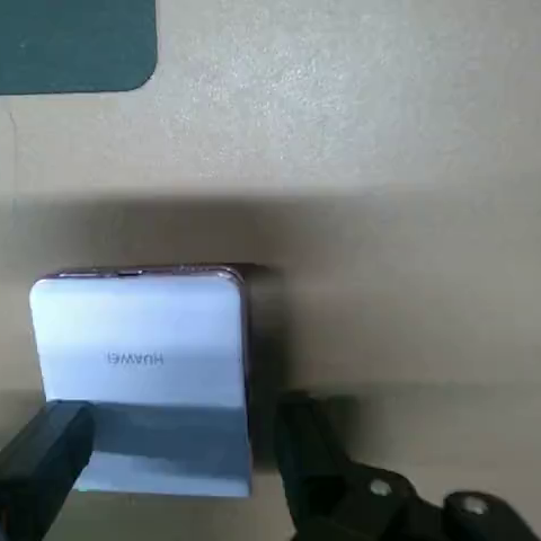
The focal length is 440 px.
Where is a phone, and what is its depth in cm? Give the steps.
Position in the image: (140, 362)
Edges: (43, 386), (248, 381)
Size in pixels = √((248 - 43)² + (386 - 381)²) = 205 px
Actual size ≈ 7.0 cm
Distance from the camera = focal length × actual size / size in pixels = 440 × 7.0 / 205 = 15.0 cm
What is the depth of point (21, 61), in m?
0.142
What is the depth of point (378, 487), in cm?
9.3
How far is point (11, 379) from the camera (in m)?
0.171
